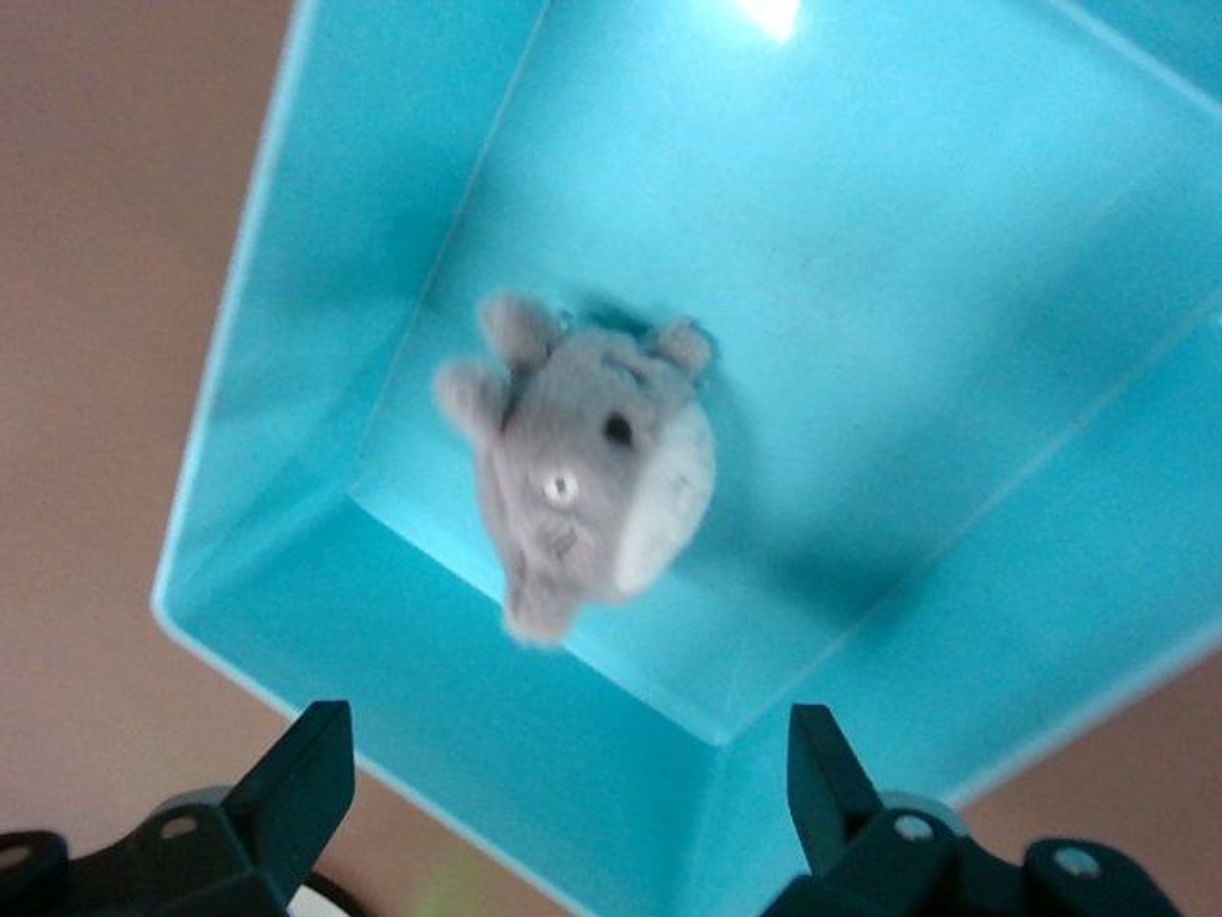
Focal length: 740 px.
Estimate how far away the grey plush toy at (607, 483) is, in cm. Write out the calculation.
True span ~ 9.1 cm
Opposite edges: (557, 318), (640, 592)
Apparent span = sqrt((640 - 557)**2 + (592 - 318)**2) = 286 px
Distance from the camera = focal length * true span / apparent span = 740 * 9.1 / 286 = 23.5 cm
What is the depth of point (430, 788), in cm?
27.8
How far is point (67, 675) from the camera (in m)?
0.509
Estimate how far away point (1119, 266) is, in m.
0.219
